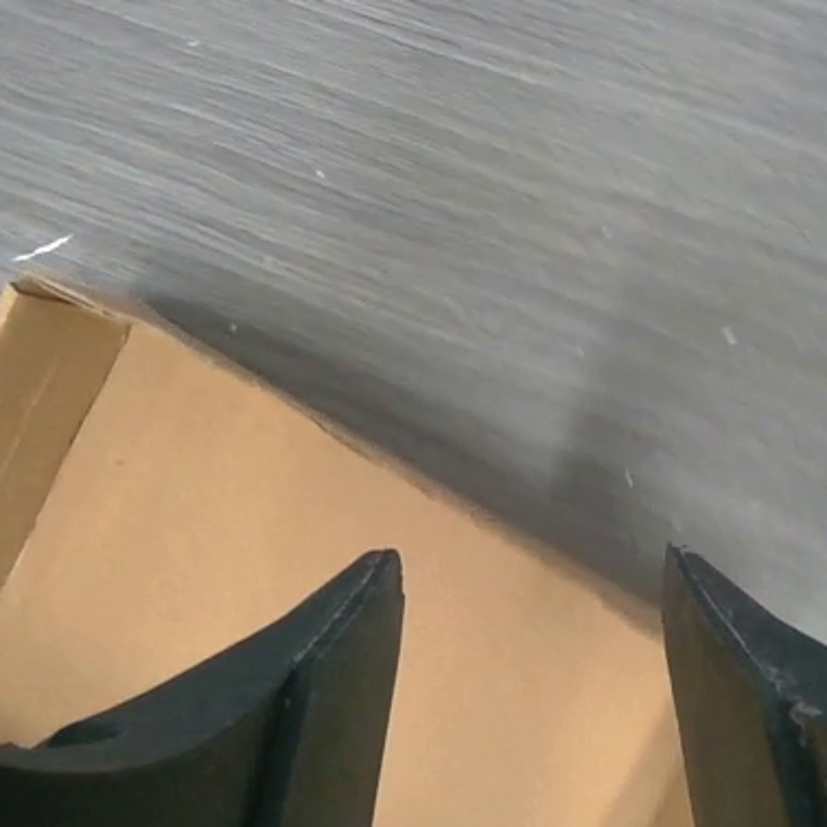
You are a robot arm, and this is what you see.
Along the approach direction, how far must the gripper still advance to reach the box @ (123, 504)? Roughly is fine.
About 11cm.
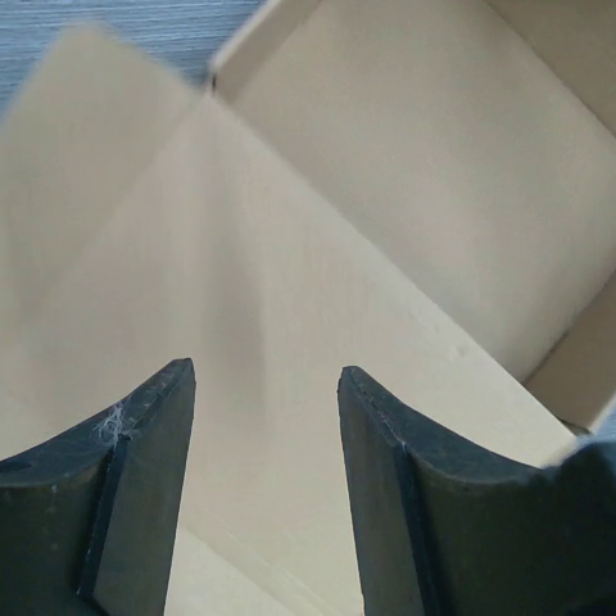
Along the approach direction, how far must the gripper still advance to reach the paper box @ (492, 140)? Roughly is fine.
About 20cm.
